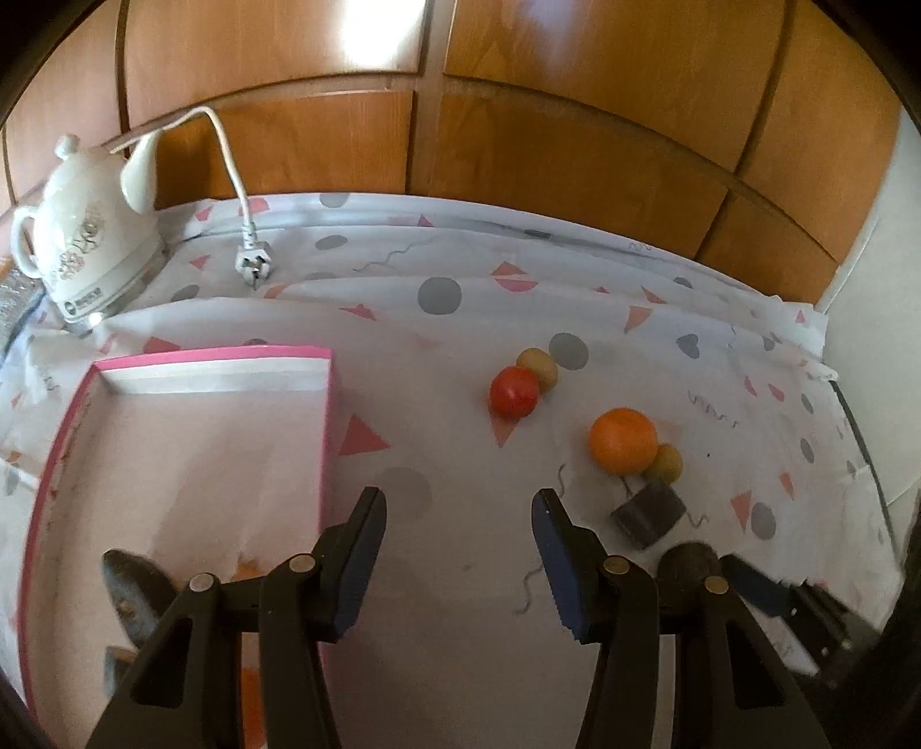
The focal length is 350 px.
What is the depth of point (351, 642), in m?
0.114
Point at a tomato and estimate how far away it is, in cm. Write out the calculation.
Location: (513, 391)
Edges: (506, 417), (522, 368)
Size in the image = √((522 - 506)² + (417 - 368)²) = 52 px
Actual size ≈ 2.8 cm
Distance = focal length · actual size / size in the image = 350 · 2.8 / 52 = 18.8 cm
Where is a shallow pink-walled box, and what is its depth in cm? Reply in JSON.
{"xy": [187, 461], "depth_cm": 14.4}
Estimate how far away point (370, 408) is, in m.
0.187
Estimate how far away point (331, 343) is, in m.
0.204
